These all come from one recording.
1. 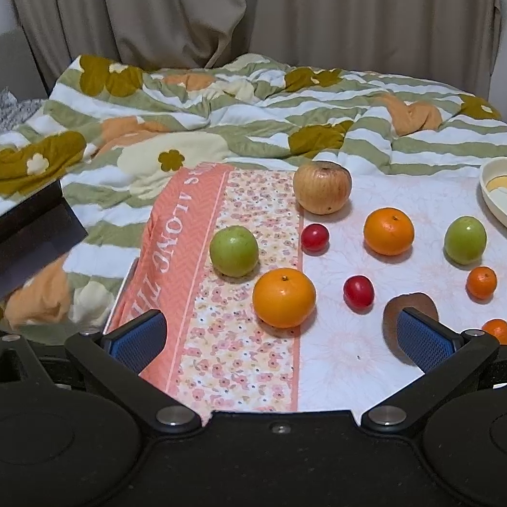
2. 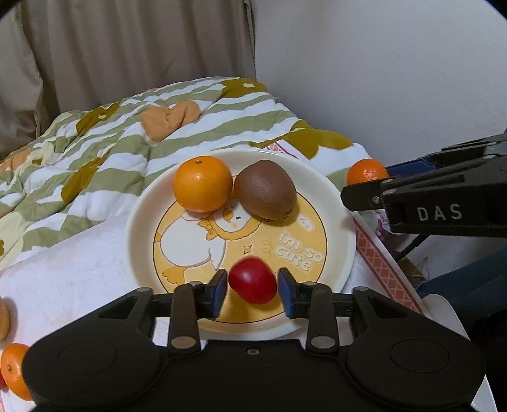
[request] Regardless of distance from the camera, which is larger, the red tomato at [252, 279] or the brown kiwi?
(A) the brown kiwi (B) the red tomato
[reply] A
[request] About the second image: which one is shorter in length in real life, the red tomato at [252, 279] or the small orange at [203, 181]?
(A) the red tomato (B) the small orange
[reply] A
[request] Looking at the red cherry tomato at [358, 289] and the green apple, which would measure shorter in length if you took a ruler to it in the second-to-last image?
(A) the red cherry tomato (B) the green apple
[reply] A
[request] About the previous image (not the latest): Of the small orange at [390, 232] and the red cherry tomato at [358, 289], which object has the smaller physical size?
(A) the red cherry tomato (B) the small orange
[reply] A
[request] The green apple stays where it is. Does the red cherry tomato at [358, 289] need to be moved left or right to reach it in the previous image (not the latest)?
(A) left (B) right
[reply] A
